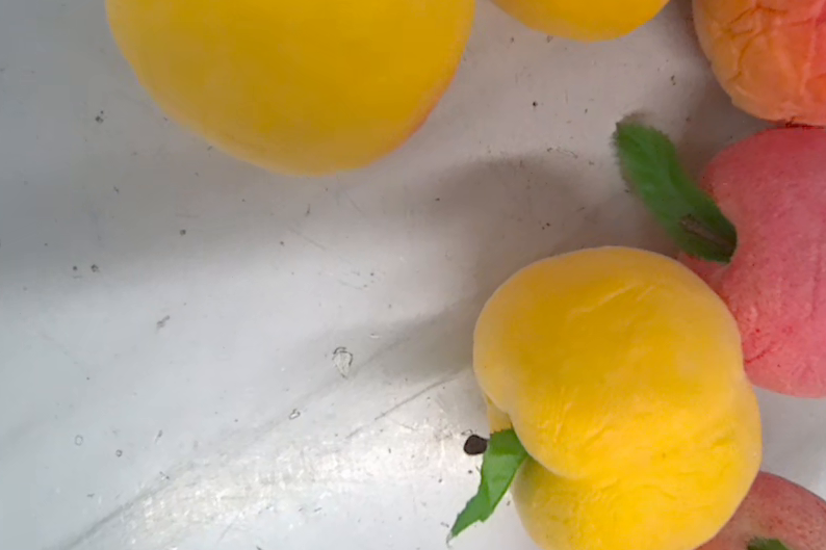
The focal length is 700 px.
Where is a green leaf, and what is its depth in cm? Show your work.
Position in the image: (675, 198)
Edge pixels: (619, 122), (723, 262)
Size in pixels = √((723 − 619)² + (262 − 122)²) = 174 px
Real size ≈ 5.3 cm
Depth = focal length × real size / size in pixels = 700 × 5.3 / 174 = 21.3 cm
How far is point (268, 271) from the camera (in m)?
0.198
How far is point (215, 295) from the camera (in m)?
0.194
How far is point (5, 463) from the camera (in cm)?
18.4
